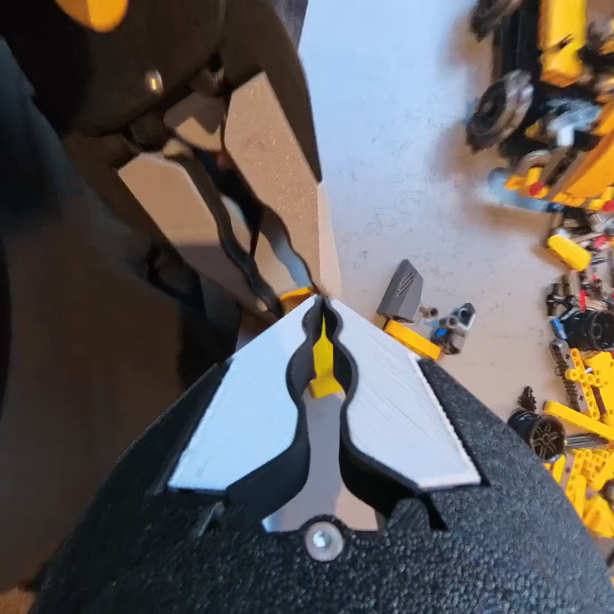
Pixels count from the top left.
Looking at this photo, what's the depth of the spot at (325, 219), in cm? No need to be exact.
15 centimeters.

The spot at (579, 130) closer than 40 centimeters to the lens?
Yes.

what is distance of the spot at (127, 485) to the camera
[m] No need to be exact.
0.06 meters.

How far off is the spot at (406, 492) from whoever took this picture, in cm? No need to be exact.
6 centimeters.

